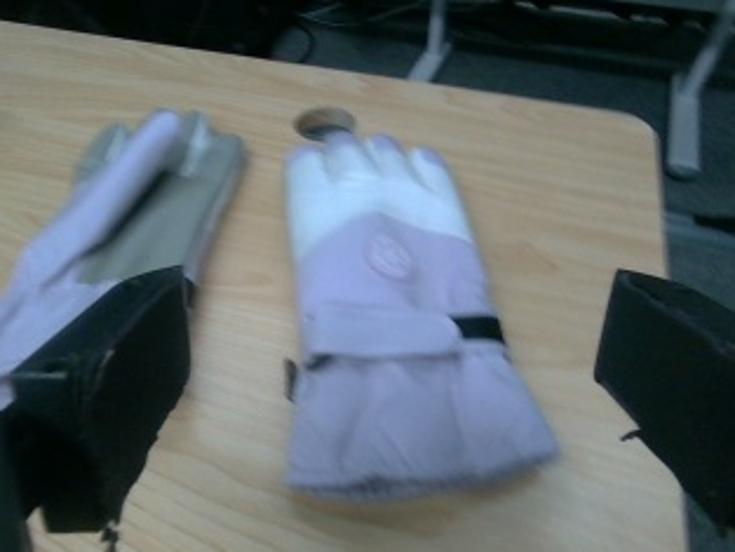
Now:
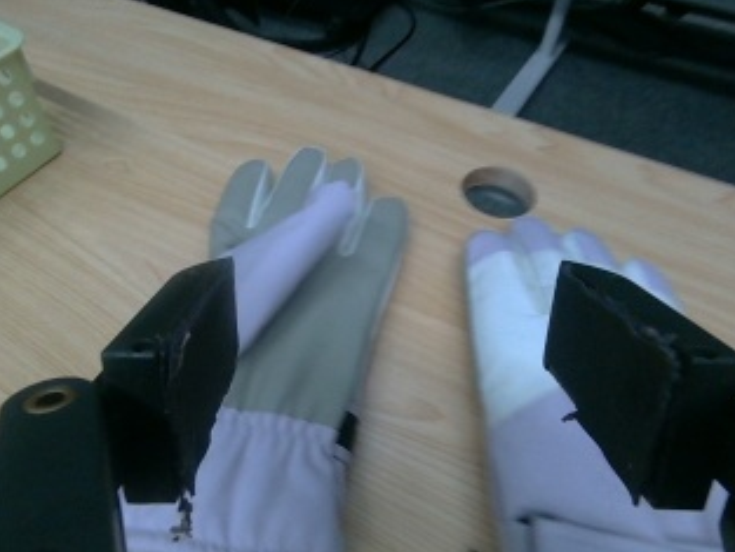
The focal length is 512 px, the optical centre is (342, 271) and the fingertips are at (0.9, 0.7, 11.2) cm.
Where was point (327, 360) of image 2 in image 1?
[164, 244]
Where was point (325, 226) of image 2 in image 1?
[155, 147]
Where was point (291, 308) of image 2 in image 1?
[138, 217]
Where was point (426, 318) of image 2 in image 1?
[260, 218]
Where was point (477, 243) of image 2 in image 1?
[293, 151]
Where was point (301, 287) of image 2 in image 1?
[145, 198]
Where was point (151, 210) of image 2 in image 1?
[28, 175]
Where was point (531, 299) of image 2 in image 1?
[327, 177]
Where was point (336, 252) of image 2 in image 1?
[177, 173]
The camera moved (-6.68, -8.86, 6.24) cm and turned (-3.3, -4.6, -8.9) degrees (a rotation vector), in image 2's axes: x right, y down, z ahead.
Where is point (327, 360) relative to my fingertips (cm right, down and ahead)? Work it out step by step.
Match in image 1: (164, 244)
Lens distortion: small
With the camera's turn undone = (164, 244) rotated by (3.3, 4.6, 8.9) degrees = (216, 192)
Shift in y = 192 − 360 = -168 px
Pixels from centre = 192 − 271 = -79 px
Depth = (focal length × move down − pixels from centre × move ahead) ÷ shift = (512 × (-8.86) − (-79) × 6.24) ÷ (-168) = (-4536.32 − (-492.96)) ÷ (-168) = -4043.36 ÷ (-168) = 24.1 cm
Right of the camera = (x − centre x) × depth ÷ focal length = (327 − 342) × 24.1 ÷ 512 = -0.7 cm
Down from the camera = (y − centre y) × depth ÷ focal length = (360 − 271) × 24.1 ÷ 512 = 4.2 cm
Offset = (right, down, depth) − fingertips = (-0.7, 4.2, 24.1) − (0.9, 0.7, 11.2) = (-1.6, 3.5, 12.9) cm
Between the fingers? no
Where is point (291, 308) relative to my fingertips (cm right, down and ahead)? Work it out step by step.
Match in image 1: (138, 217)
Lens distortion: small
With the camera's turn undone = (138, 217) rotated by (3.3, 4.6, 8.9) degrees = (195, 162)
Shift in y = 162 − 308 = -146 px
Pixels from centre = 162 − 271 = -109 px
Depth = (focal length × move down − pixels from centre × move ahead) ÷ shift = (512 × (-8.86) − (-109) × 6.24) ÷ (-146) = (-4536.32 − (-680.16)) ÷ (-146) = -3856.16 ÷ (-146) = 26.4 cm
Right of the camera = (x − centre x) × depth ÷ focal length = (291 − 342) × 26.4 ÷ 512 = -2.6 cm
Down from the camera = (y − centre y) × depth ÷ focal length = (308 − 271) × 26.4 ÷ 512 = 1.9 cm
Offset = (right, down, depth) − fingertips = (-2.6, 1.9, 26.4) − (0.9, 0.7, 11.2) = (-3.5, 1.2, 15.2) cm
Between the fingers? no
